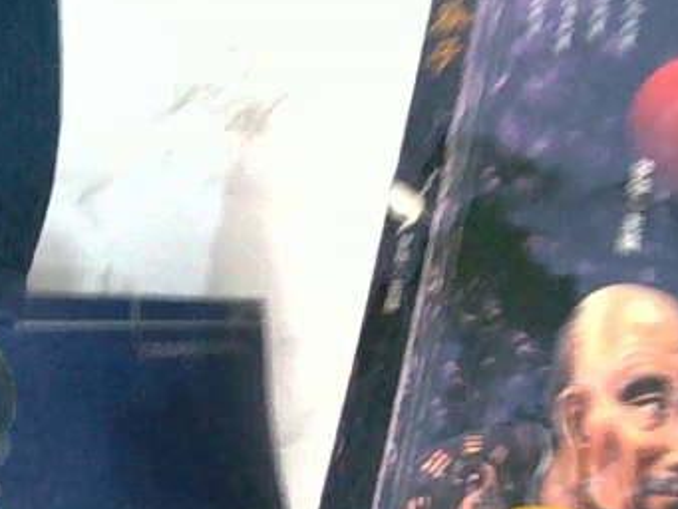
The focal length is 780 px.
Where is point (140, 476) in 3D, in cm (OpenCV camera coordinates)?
(-6.0, 6.8, 22.8)

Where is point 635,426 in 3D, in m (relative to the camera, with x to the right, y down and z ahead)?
(0.063, 0.037, 0.173)

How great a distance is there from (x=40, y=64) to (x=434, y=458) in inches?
4.17

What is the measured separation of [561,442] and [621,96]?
3.02 inches

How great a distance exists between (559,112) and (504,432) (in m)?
0.069

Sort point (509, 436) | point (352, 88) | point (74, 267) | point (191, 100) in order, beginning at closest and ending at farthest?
point (509, 436) → point (74, 267) → point (191, 100) → point (352, 88)

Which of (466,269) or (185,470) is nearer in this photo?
(466,269)

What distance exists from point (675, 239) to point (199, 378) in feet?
0.492

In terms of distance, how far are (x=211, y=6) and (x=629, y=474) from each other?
0.745 ft

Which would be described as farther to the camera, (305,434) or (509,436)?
(305,434)

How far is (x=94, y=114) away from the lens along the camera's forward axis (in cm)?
24.7

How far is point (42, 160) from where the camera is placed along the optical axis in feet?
0.457

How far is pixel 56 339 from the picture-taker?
21.0cm

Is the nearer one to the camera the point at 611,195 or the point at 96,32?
the point at 611,195

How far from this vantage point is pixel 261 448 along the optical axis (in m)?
0.278

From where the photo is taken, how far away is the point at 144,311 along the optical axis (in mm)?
242

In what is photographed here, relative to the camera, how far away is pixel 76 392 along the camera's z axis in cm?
21.4

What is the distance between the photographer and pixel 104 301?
0.750 ft

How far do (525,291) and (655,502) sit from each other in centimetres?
5.4

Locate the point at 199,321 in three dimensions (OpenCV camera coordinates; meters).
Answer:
(-0.048, 0.023, 0.265)

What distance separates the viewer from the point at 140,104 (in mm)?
266

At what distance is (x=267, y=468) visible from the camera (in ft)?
0.913

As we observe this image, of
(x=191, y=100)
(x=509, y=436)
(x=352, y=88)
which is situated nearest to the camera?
(x=509, y=436)
